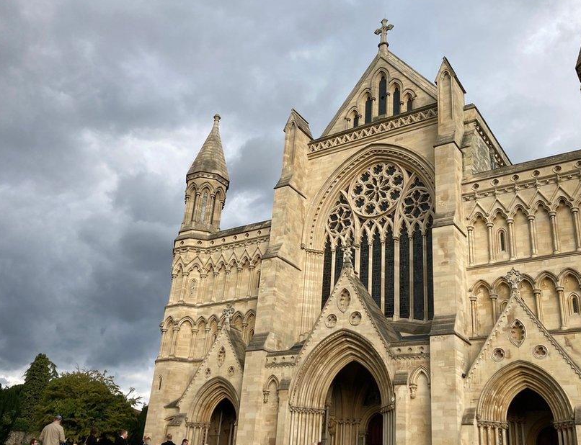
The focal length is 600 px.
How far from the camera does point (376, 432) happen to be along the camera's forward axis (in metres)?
23.4

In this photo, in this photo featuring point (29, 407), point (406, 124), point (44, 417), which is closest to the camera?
point (406, 124)

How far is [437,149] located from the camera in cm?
2424

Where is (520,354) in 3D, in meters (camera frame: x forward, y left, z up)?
(19.16, -7.50, -4.31)

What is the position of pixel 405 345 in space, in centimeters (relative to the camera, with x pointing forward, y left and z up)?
(2075, -403, -430)

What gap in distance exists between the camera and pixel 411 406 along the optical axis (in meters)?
19.8

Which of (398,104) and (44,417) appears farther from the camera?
(44,417)

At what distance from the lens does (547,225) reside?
22.0m

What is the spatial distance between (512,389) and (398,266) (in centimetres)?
759

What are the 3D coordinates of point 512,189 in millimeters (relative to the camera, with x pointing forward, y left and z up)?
(23251, -8686, 1288)

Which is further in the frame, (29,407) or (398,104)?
(29,407)

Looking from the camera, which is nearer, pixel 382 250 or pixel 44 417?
pixel 382 250

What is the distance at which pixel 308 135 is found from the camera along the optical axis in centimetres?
3077

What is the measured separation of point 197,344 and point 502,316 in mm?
15358

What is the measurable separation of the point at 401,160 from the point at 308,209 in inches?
198

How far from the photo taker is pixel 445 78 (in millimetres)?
25708

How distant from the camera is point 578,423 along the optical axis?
17.2 meters

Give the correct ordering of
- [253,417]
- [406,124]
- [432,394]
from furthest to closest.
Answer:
[406,124] → [253,417] → [432,394]

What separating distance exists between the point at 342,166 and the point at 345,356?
10.1 meters

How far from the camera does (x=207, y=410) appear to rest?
2579 cm

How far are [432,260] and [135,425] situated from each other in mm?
29337

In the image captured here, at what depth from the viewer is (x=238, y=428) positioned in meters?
23.3

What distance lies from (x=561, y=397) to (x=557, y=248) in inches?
224
